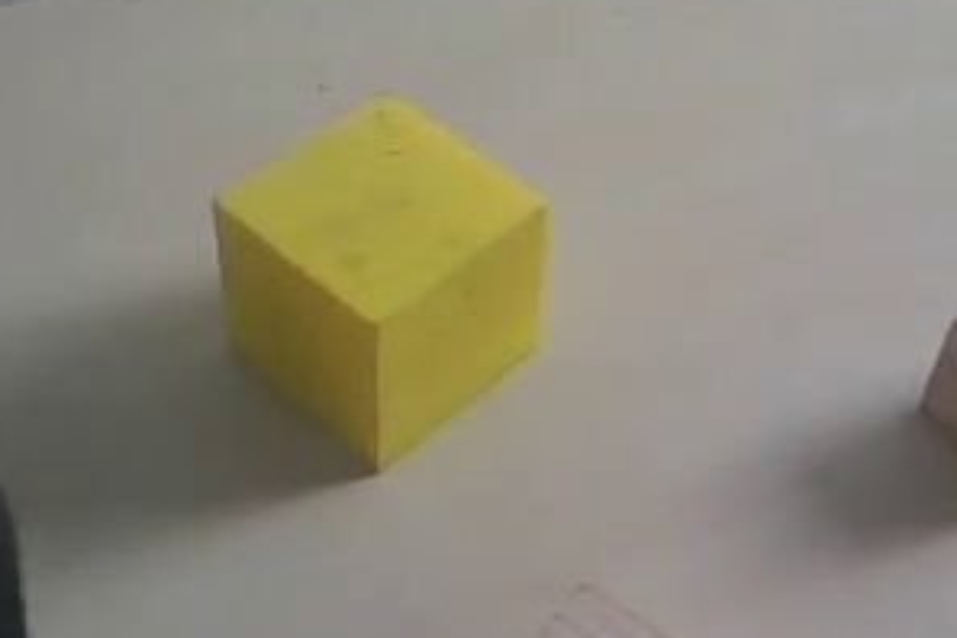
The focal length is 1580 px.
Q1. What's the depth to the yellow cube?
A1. 38.5 centimetres.

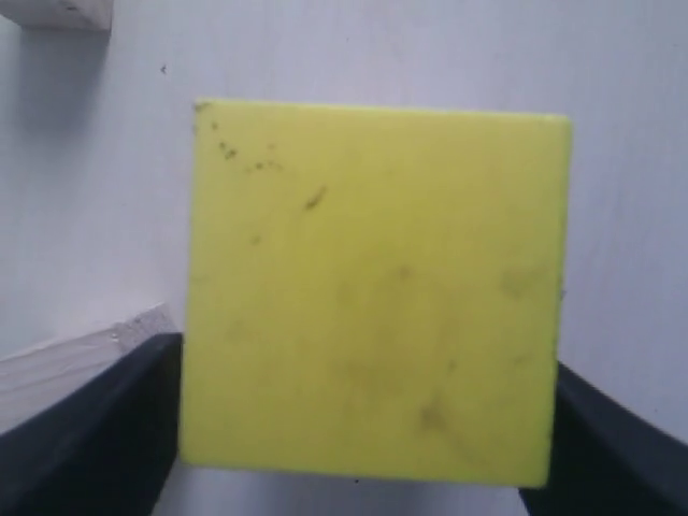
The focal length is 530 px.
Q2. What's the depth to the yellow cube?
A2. 8.4 centimetres.

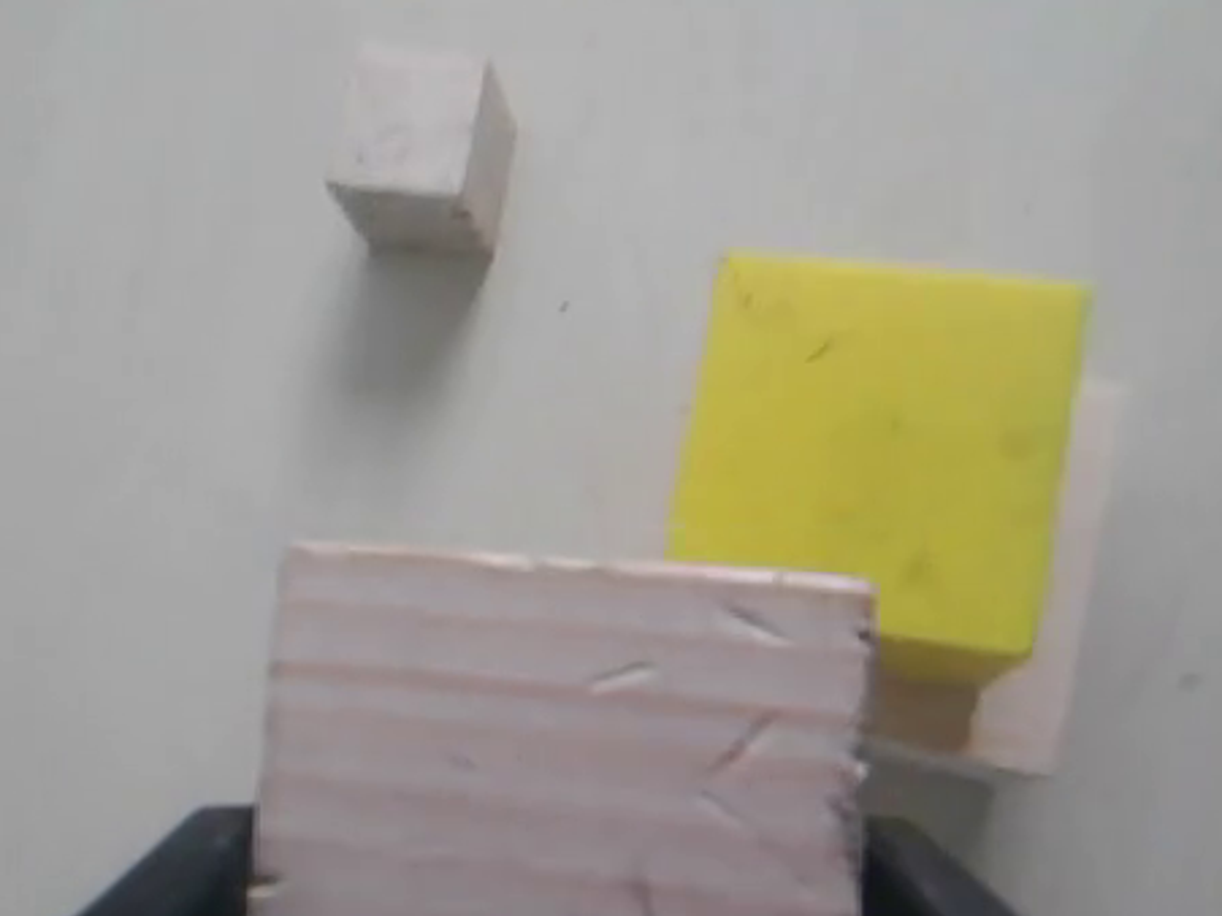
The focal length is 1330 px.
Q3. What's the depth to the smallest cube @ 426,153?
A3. 35.3 centimetres.

